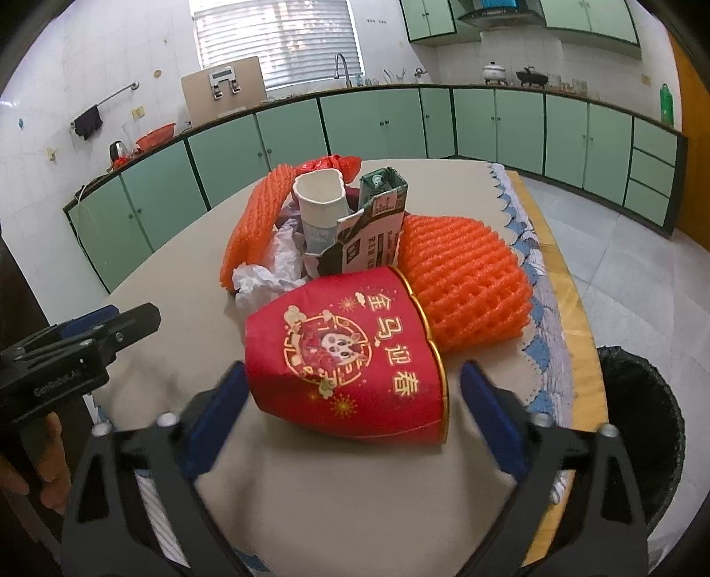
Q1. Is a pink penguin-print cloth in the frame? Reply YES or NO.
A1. NO.

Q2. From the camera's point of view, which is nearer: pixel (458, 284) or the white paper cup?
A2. Pixel (458, 284).

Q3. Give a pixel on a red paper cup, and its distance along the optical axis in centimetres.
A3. (350, 355), 11 cm

